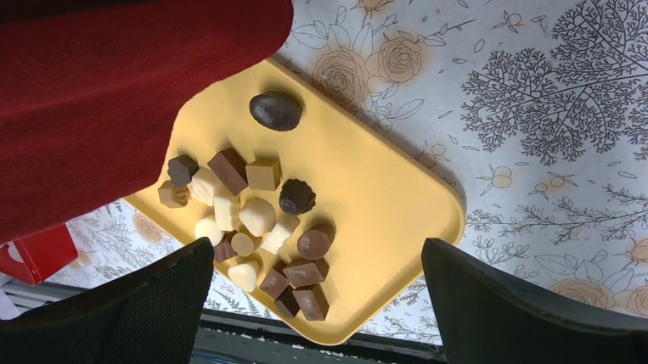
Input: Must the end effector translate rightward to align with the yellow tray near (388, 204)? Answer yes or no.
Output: yes
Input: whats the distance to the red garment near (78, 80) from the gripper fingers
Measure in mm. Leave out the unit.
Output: 98
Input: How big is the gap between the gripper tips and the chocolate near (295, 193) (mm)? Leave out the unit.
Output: 139
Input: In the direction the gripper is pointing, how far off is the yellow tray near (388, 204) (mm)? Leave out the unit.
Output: 87
